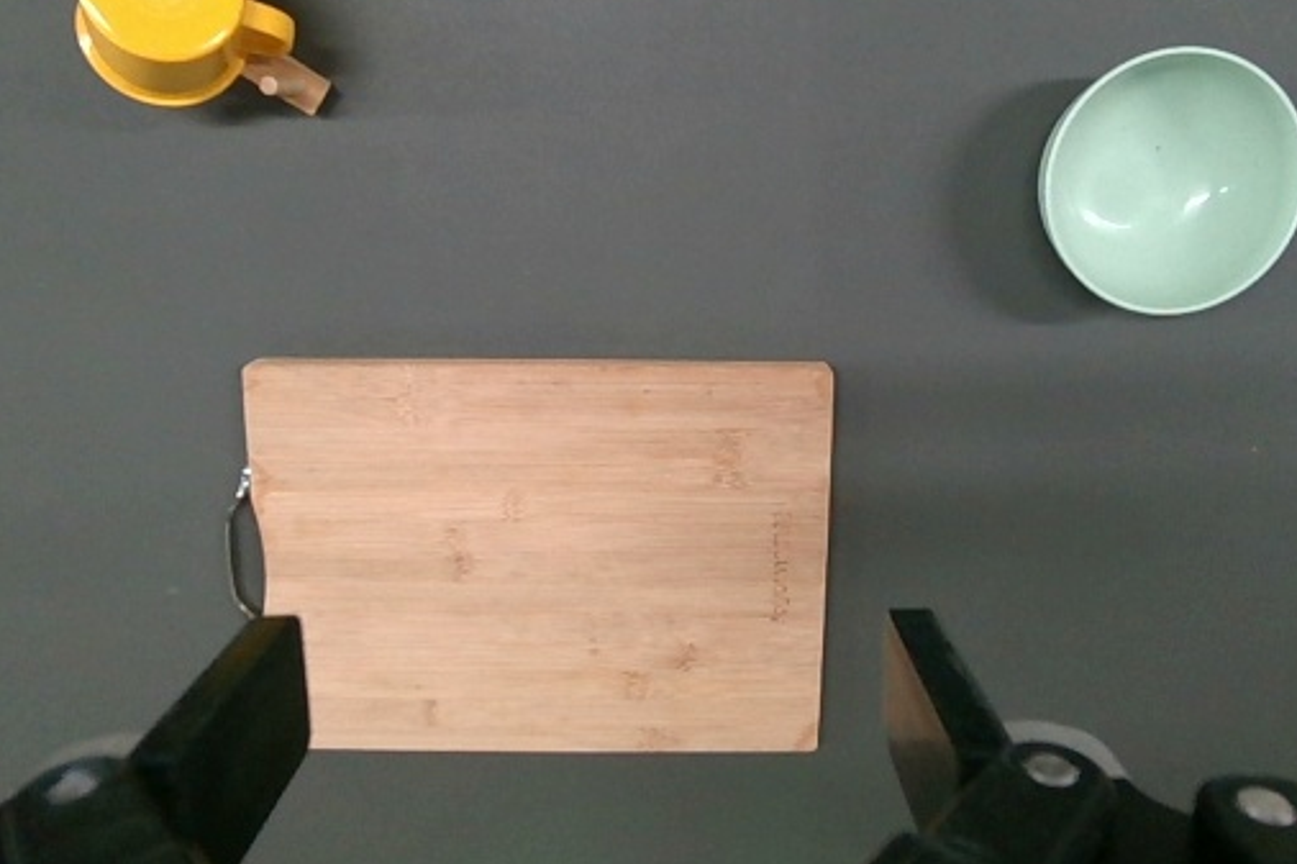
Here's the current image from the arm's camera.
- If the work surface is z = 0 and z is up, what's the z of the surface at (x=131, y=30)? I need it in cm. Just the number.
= 11.2
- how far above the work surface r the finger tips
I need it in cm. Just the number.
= 40.2
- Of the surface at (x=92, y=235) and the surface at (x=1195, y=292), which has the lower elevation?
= surface at (x=92, y=235)
